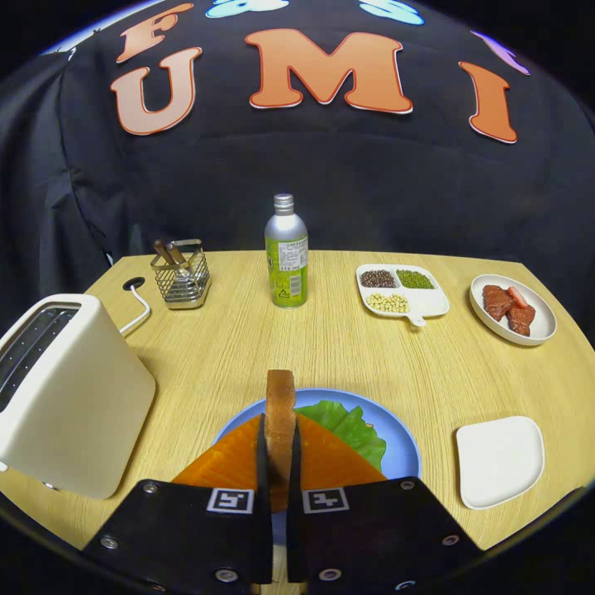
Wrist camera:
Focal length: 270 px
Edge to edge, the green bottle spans 61 mm.
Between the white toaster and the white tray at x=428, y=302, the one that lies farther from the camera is the white tray.
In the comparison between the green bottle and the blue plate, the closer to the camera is the blue plate.
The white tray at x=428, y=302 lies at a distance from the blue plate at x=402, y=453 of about 302 mm.
